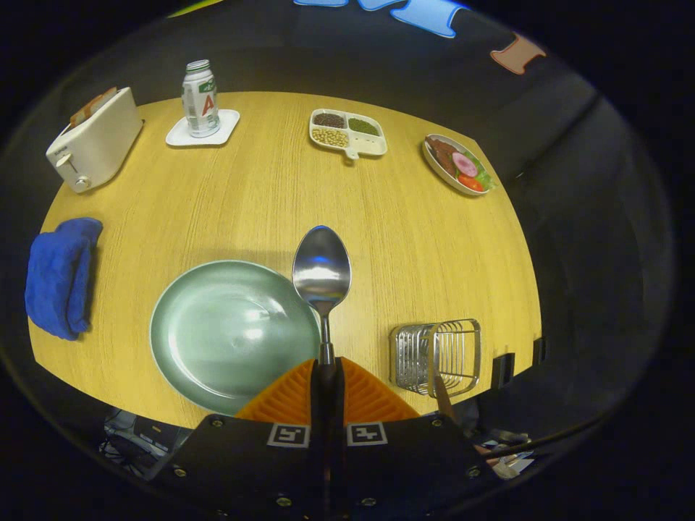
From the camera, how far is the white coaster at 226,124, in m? 0.333 m
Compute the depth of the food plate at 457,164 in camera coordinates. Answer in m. 0.459 m
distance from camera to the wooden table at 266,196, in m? 0.316 m
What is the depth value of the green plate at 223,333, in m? 0.227 m
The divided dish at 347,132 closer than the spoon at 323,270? no
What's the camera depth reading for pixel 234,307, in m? 0.240 m
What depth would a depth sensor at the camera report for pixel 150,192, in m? 0.251 m
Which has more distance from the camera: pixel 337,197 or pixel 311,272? pixel 337,197
